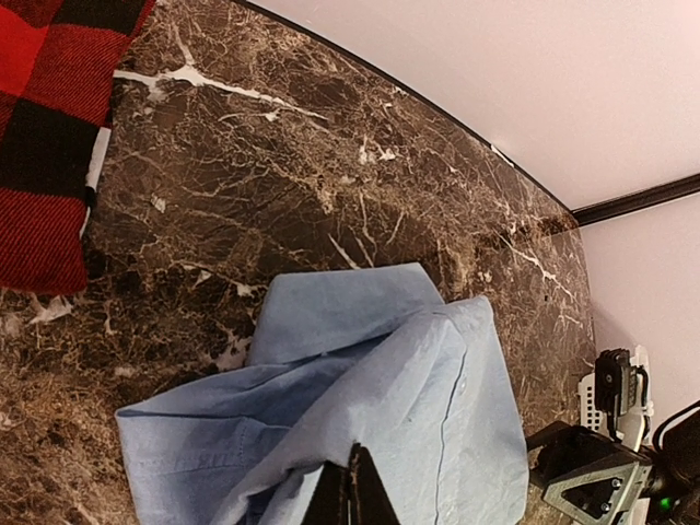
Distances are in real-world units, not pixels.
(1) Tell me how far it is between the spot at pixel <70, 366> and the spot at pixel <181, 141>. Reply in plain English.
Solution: The estimated distance from the spot at pixel <181, 141> to the spot at pixel <70, 366> is 12.5 cm.
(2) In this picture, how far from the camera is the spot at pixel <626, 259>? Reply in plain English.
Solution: The spot at pixel <626, 259> sits 63.7 cm from the camera.
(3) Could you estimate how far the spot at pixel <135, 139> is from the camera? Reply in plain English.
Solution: The estimated depth of the spot at pixel <135, 139> from the camera is 16.3 cm.
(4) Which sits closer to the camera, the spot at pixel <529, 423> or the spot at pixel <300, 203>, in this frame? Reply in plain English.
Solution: Between the spot at pixel <529, 423> and the spot at pixel <300, 203>, the lens is nearest to the spot at pixel <300, 203>.
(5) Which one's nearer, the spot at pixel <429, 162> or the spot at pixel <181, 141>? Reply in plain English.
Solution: Between the spot at pixel <429, 162> and the spot at pixel <181, 141>, the one closer to the camera is the spot at pixel <181, 141>.
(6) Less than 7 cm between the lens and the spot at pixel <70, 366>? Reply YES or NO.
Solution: NO
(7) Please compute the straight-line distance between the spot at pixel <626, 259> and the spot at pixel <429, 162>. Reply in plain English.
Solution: The spot at pixel <626, 259> and the spot at pixel <429, 162> sit about 61.7 cm from each other.
